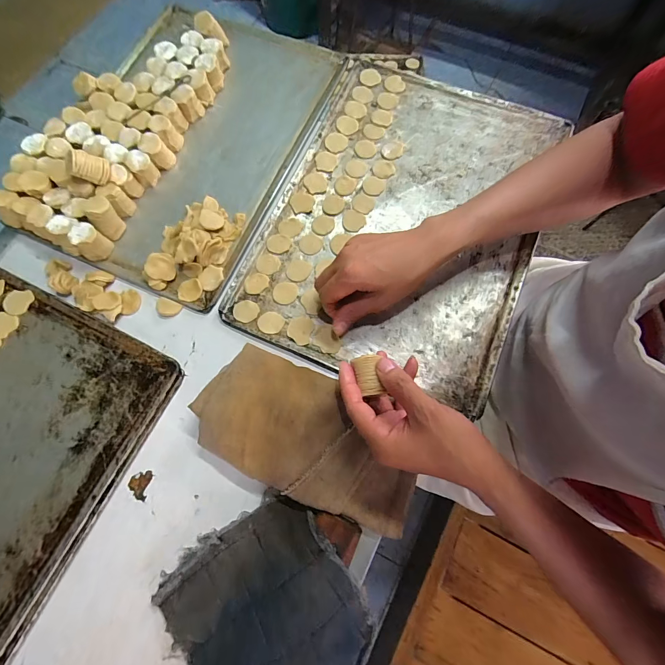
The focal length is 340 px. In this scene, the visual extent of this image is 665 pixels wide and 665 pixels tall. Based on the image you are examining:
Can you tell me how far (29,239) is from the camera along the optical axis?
18.15 inches

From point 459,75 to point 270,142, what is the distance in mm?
1676

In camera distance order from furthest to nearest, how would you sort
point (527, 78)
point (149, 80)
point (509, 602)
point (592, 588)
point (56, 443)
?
1. point (527, 78)
2. point (509, 602)
3. point (149, 80)
4. point (56, 443)
5. point (592, 588)

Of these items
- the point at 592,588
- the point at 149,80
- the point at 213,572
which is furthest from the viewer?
the point at 149,80

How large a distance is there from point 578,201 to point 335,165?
0.987 ft

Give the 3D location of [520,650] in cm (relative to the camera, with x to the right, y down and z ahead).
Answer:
(45.3, 76.5, 81.8)

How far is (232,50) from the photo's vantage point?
0.538 m

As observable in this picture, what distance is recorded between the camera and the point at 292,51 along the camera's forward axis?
0.540m

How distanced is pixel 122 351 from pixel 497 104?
0.609 metres

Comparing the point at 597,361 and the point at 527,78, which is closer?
the point at 597,361

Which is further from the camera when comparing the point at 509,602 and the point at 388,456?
the point at 509,602

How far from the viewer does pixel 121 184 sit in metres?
0.446

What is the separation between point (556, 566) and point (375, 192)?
44.6cm

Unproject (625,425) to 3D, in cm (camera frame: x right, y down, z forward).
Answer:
(21.5, 6.8, 24.9)

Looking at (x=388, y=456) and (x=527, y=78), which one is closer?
(x=388, y=456)

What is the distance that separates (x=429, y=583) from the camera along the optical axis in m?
0.845

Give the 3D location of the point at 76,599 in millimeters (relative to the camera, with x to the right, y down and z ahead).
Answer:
(-253, 264, 336)

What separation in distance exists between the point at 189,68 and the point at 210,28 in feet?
0.261

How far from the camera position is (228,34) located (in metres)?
0.540

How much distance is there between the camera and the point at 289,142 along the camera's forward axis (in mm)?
495

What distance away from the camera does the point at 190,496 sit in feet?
1.206

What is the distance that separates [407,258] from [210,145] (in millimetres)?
364

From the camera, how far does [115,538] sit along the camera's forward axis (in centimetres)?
35.3
